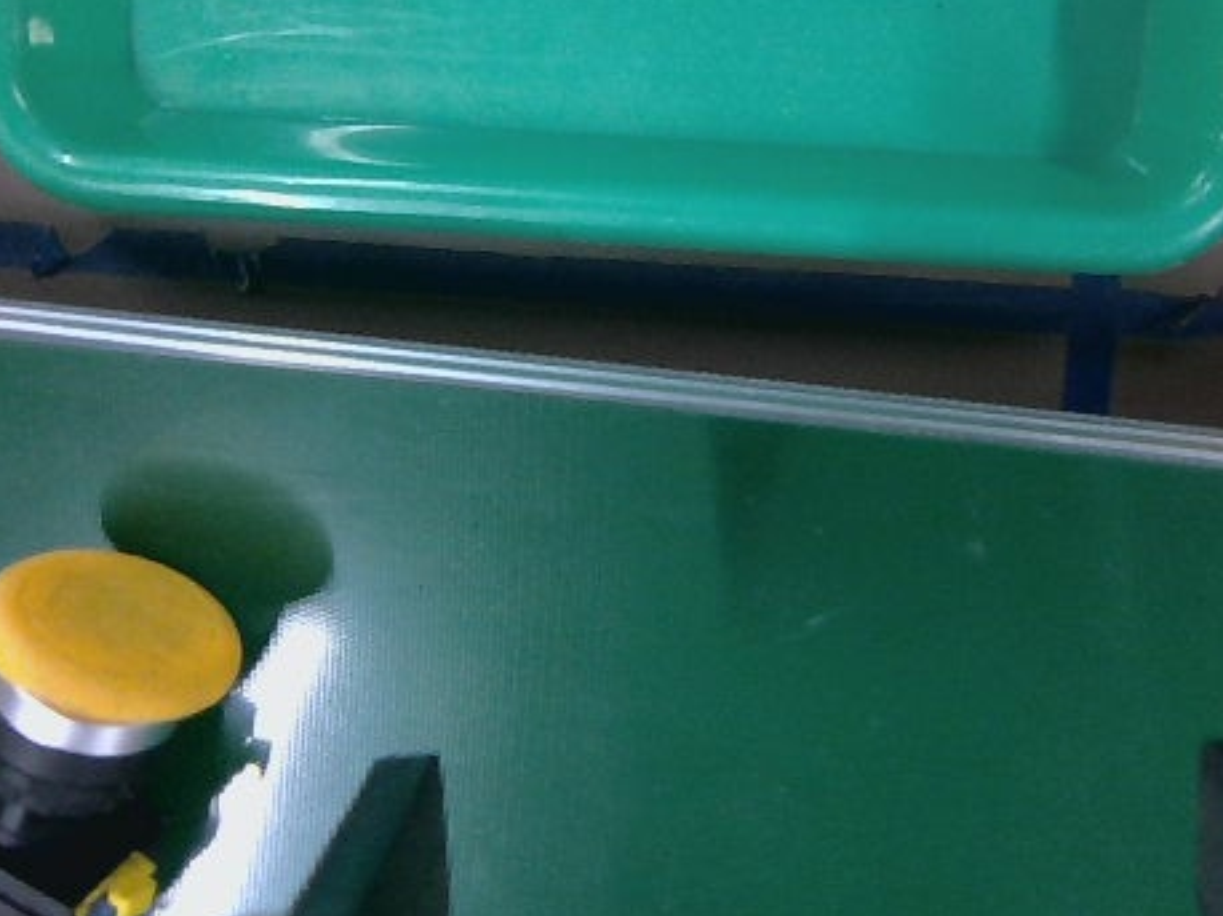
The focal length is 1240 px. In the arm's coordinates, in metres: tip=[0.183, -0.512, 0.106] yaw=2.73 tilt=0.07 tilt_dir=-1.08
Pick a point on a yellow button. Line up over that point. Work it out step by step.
Yellow button: pixel (113, 636)
Spot straight below the gripper: (808, 667)
Offset right in the picture ≈ -0.108 m
Offset up in the picture ≈ 0.010 m
Picture right, in the arm's axes = (cos(yaw), sin(yaw)) = (cos(2.73), sin(2.73)) = (-0.916, 0.400)
Picture up, in the arm's axes = (-sin(yaw), cos(yaw)) = (-0.400, -0.916)
Move = offset right · picture right + offset up · picture up = -0.108 · (-0.916, 0.400) + 0.010 · (-0.400, -0.916) = (0.095, -0.052) m
Goal = tip + move = (0.183, -0.512) + (0.095, -0.052) = (0.278, -0.564) m
Distance to move = √(0.095² + (-0.052)²) = 0.108 m
Lined up already (within 0.02 m)? 0.108 ≥ 0.02, so no
